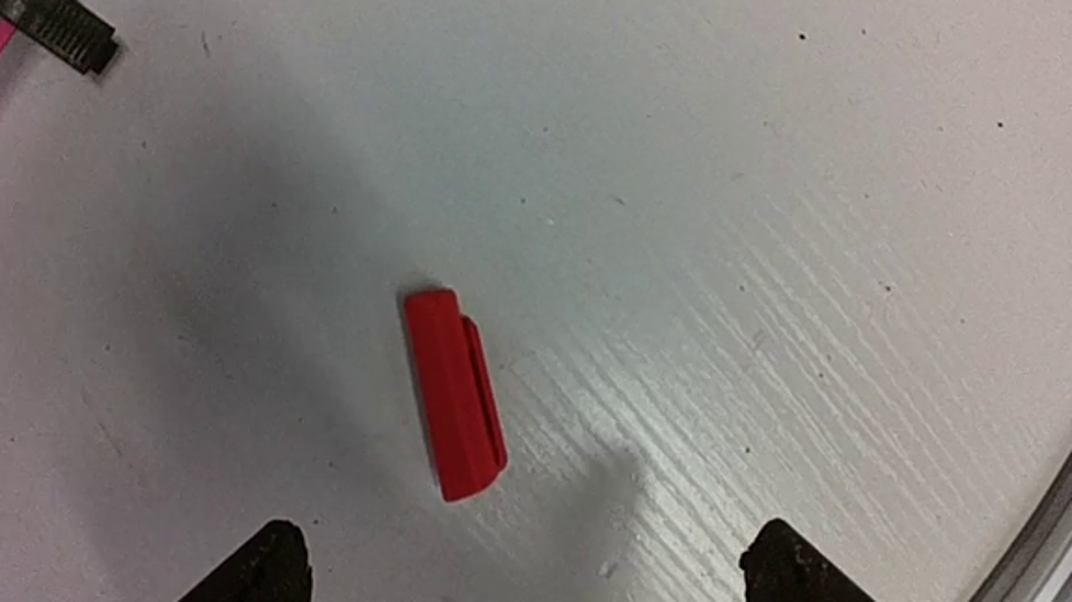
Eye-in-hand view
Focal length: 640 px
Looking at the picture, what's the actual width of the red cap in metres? 0.015 meters
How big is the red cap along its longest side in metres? 0.043 meters
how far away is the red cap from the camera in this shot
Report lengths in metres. 0.122 meters
